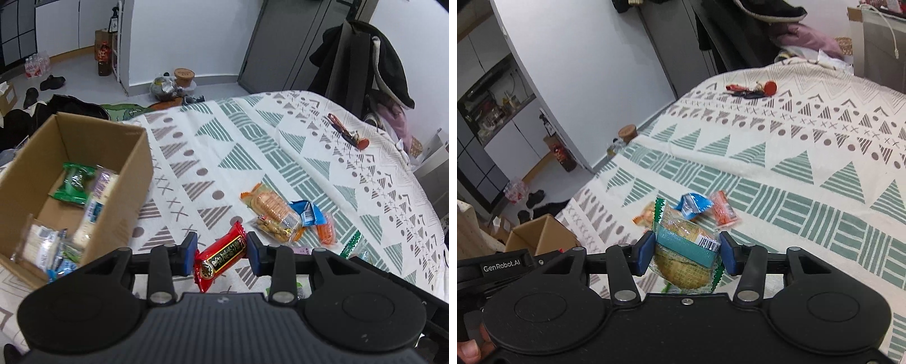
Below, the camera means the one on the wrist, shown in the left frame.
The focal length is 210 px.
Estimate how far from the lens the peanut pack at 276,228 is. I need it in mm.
266
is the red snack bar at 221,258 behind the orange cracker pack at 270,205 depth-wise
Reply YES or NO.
NO
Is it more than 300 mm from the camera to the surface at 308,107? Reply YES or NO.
YES
